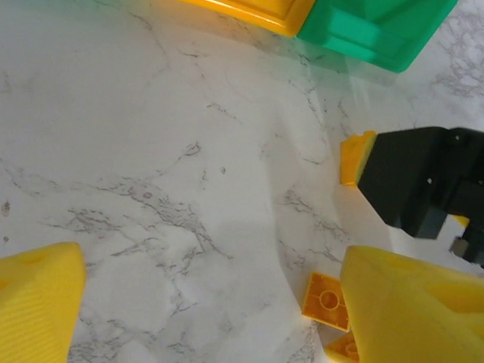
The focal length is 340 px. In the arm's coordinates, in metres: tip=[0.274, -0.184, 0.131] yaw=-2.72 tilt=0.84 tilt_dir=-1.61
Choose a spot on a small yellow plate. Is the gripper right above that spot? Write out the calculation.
Small yellow plate: at (327, 299)
Where the gripper would land: (123, 243)
Error right in the image ≈ 0.140 m
Error up in the image ≈ -0.039 m
Image right, in the arm's axes = (cos(yaw), sin(yaw)) = (cos(-2.72), sin(-2.72)) = (-0.912, -0.409)
Image up, in the arm's axes = (-sin(yaw), cos(yaw)) = (0.409, -0.912)
Move = error right * image right + error up * image up = 0.140 * (-0.912, -0.409) + (-0.039) * (0.409, -0.912) = (-0.144, -0.022) m
New position = tip + move = (0.274, -0.184) + (-0.144, -0.022) = (0.130, -0.206) m
Distance to move = sqrt((-0.144)^2 + (-0.022)^2) = 0.146 m
Lined up (within 0.02 m)? 0.146 >= 0.02, so no
